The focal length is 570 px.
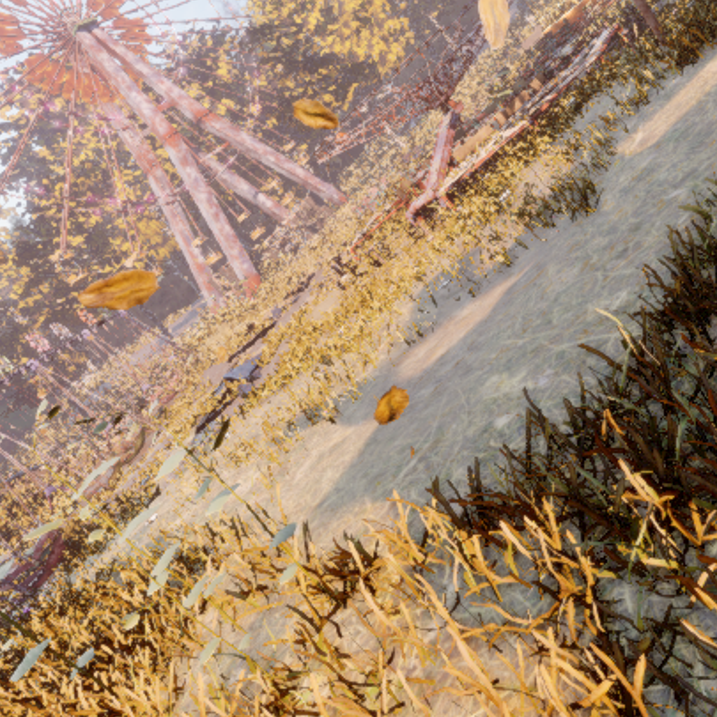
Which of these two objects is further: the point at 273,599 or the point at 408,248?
the point at 408,248

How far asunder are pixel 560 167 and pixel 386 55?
4479 cm

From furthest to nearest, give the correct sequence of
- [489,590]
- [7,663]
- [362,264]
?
[362,264] → [7,663] → [489,590]

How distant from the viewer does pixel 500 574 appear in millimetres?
3165

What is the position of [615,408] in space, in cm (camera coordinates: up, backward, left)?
(-29, -331, -156)

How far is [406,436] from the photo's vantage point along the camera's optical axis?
5.74 m

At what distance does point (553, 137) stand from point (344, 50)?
37.0 metres

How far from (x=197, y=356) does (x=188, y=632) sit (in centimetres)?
4079

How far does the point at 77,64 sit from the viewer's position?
4997cm

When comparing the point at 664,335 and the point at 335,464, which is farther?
the point at 335,464

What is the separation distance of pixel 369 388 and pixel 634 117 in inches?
232

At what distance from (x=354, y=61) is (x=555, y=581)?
173 feet

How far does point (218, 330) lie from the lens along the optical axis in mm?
44708

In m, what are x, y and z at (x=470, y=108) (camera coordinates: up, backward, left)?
(23.67, -50.27, -10.57)

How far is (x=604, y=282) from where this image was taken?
192 inches

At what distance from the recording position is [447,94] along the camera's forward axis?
18.9 meters

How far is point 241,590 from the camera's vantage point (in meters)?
5.28

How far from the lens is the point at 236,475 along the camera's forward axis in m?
9.07

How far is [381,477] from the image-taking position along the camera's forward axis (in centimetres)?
533

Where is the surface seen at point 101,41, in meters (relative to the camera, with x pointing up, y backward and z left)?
(28.37, -50.47, 22.57)

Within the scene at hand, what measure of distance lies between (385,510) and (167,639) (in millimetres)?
2545

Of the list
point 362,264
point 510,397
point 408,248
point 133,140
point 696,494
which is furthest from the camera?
point 133,140

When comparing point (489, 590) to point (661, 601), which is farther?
point (489, 590)
